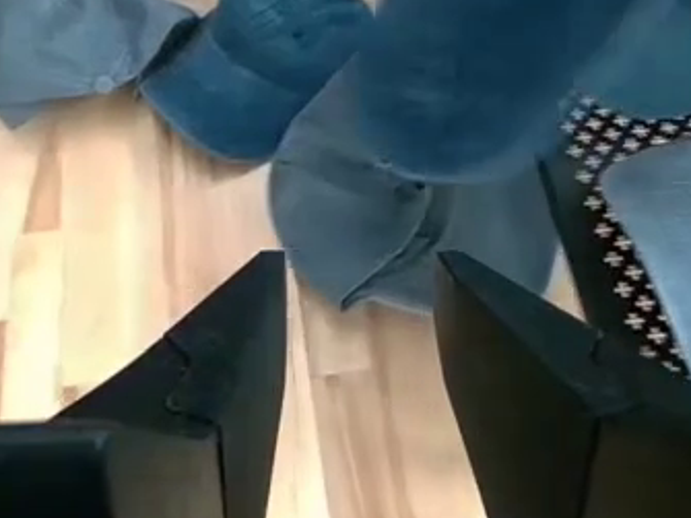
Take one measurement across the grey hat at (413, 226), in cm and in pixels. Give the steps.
Real size ≈ 21.7 cm
Edge pixels: (277, 156), (535, 290)
Apparent size = √((535 - 277)² + (290 - 156)²) = 291 px
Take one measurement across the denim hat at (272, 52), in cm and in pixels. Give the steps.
Real size ≈ 11.7 cm
Edge pixels: (211, 14), (323, 84)
Apparent size = √((323 - 211)² + (84 - 14)²) = 132 px
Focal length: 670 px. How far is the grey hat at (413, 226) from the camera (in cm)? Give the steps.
Depth = focal length × real size / apparent size = 670 × 21.7 / 291 = 50.0 cm
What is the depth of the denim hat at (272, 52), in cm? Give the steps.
Depth = focal length × real size / apparent size = 670 × 11.7 / 132 = 59.4 cm
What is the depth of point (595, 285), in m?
0.34
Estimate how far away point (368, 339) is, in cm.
48.2
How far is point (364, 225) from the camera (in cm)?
49.6
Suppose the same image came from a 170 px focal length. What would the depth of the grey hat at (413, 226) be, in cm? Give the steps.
Depth = focal length × real size / apparent size = 170 × 21.7 / 291 = 12.7 cm
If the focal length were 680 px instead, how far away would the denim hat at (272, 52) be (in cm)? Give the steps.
Depth = focal length × real size / apparent size = 680 × 11.7 / 132 = 60.3 cm
